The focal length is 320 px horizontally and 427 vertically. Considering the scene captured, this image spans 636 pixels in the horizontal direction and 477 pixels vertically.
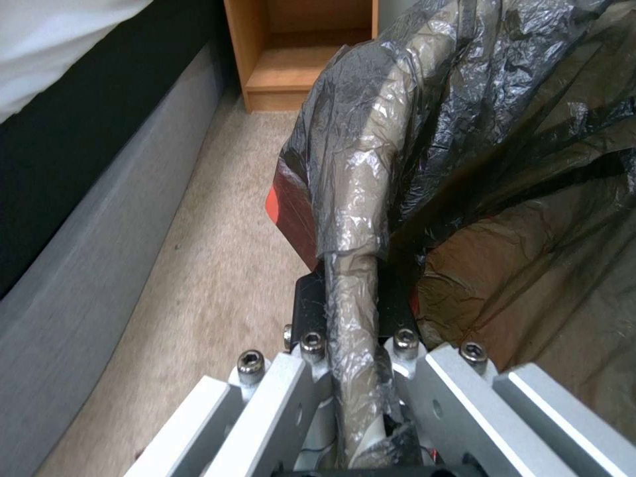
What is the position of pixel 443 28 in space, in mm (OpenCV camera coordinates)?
(50, -63, 127)

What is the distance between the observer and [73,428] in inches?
20.04

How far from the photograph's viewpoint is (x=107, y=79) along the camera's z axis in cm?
53.4

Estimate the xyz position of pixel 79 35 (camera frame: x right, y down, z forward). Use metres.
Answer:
(-0.336, -0.218, 0.452)

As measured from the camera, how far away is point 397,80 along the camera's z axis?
0.122 meters

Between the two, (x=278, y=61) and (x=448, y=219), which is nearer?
(x=448, y=219)

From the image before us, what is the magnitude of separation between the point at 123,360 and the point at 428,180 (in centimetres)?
60.3

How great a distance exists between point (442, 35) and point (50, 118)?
1.726ft

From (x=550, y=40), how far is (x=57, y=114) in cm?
56.7

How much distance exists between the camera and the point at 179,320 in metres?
0.602

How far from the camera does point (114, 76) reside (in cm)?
54.9

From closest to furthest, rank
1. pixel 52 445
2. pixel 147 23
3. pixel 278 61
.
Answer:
pixel 52 445, pixel 147 23, pixel 278 61

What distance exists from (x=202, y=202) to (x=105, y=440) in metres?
0.412

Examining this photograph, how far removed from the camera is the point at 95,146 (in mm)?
530

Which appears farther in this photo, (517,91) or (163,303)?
(163,303)

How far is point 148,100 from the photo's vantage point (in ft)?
2.094

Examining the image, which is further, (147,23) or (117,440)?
(147,23)

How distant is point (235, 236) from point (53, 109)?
13.65 inches

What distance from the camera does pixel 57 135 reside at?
457 mm

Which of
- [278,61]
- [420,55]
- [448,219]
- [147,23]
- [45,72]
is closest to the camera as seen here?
[420,55]

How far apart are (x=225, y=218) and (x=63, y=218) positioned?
0.302 m

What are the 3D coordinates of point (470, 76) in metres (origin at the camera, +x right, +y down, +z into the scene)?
(0.062, -0.050, 0.130)

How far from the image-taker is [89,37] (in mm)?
473
